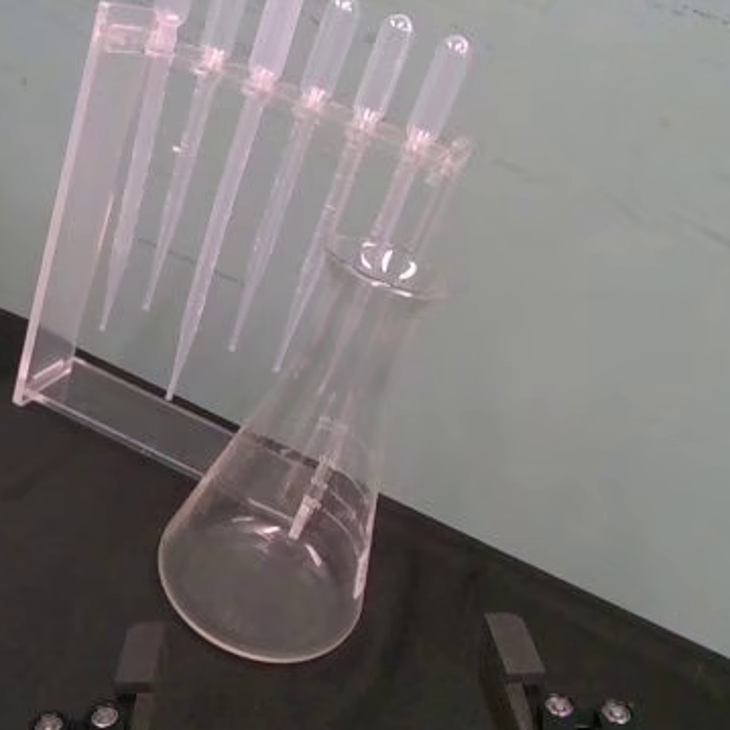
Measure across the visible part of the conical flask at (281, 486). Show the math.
Physical size ≈ 15.8 cm
Endpoints: (242, 654), (341, 238)
Apparent size = √((341 − 242)² + (654 − 238)²) = 428 px
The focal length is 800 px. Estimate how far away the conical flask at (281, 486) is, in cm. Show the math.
Distance = focal length × physical size ÷ apparent size = 800 × 15.8 ÷ 428 = 29.5 cm
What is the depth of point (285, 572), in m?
0.325
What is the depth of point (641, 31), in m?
0.541
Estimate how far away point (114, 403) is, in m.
0.411
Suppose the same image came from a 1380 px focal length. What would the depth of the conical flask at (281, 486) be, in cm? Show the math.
Distance = focal length × physical size ÷ apparent size = 1380 × 15.8 ÷ 428 = 50.9 cm
